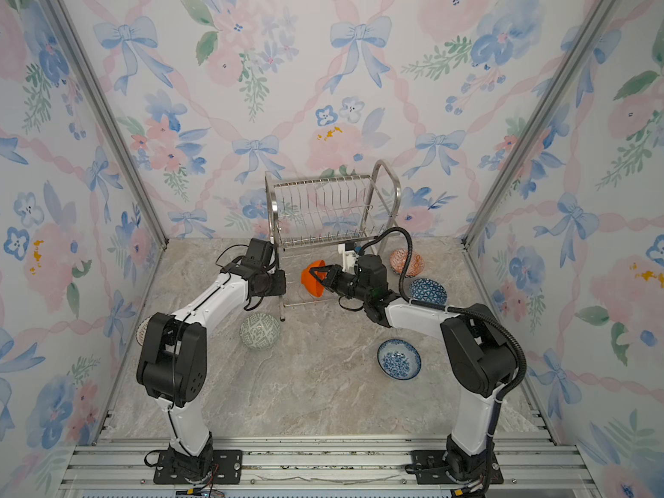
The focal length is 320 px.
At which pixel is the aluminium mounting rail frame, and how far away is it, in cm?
(276, 481), 74.3 cm
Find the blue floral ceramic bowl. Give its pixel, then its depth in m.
(398, 359), 0.915 m
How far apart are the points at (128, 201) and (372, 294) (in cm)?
84.8
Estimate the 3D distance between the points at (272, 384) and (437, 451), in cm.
44.1
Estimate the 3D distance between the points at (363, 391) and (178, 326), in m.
0.57
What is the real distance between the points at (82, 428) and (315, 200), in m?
0.95
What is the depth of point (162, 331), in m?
0.50
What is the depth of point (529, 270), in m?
0.94
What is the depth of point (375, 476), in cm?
75.0
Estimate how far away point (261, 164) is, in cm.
102.0
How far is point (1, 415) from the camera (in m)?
0.58
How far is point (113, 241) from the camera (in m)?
0.95
